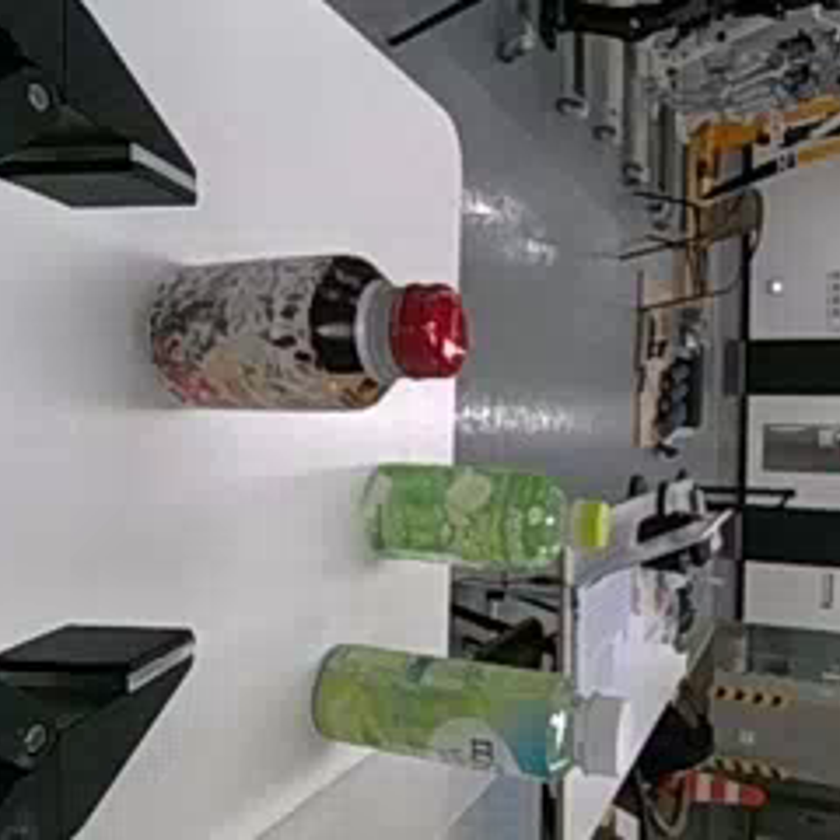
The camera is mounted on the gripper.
To fit around the red-capped bottle at x=281, y=334, the fingers should spread 58 millimetres.
Relative to the camera, the red-capped bottle at x=281, y=334 sits at a depth of 287 millimetres.
